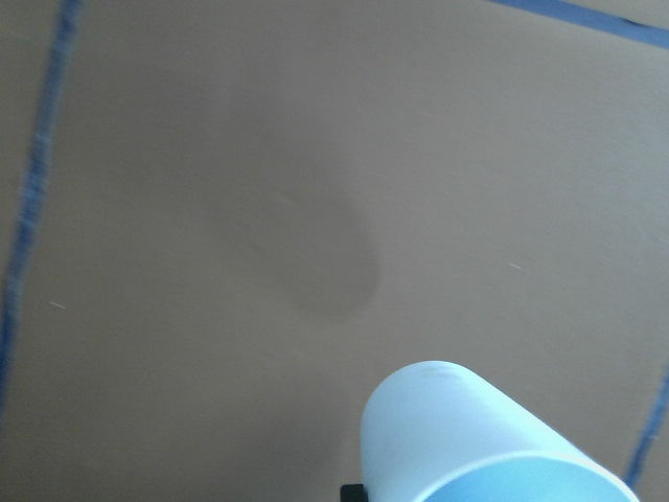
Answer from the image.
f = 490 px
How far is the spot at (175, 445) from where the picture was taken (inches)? Maybe 12.1 inches.
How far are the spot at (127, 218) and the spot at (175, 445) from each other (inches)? 5.7 inches or so.
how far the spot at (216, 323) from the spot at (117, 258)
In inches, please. The distance is about 2.7 inches.
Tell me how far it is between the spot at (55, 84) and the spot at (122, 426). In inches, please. Around 8.1 inches.
